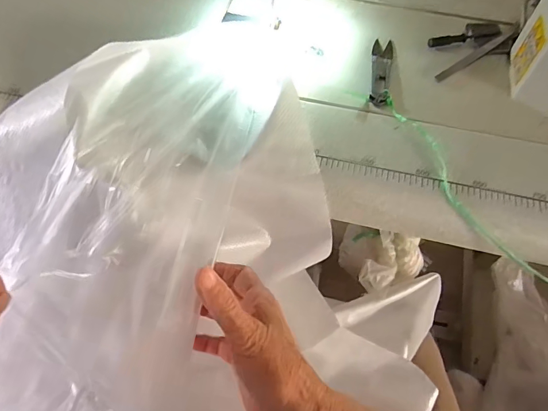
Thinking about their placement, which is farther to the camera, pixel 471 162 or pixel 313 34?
pixel 313 34

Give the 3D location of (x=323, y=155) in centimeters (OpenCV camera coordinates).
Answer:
(4.5, -4.5, 37.7)

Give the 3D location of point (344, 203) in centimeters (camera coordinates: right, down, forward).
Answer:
(6.3, -0.2, 36.9)

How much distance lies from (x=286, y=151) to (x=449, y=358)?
78.5 cm

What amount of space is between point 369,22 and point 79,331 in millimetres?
430

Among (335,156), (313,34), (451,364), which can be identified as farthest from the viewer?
(451,364)

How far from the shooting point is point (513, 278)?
2.901 feet

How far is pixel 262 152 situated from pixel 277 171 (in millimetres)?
22

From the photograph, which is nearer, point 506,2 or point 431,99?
point 431,99

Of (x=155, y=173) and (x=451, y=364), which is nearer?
(x=155, y=173)

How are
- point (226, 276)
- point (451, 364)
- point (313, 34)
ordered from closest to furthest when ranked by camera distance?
point (226, 276)
point (313, 34)
point (451, 364)

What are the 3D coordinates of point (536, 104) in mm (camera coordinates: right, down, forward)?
(256, -99, 405)

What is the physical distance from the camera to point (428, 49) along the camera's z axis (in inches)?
17.75

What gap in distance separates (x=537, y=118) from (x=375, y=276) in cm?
24.5

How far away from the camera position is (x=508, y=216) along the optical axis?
14.01 inches

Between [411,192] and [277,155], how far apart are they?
12.1 centimetres

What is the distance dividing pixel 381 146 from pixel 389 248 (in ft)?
0.59

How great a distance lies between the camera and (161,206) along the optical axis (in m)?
0.35

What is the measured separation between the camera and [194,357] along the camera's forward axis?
13.52 inches

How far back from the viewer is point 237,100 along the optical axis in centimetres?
40.2

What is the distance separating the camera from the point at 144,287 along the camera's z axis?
0.34 metres

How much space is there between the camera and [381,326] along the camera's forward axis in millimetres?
529

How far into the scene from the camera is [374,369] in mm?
348
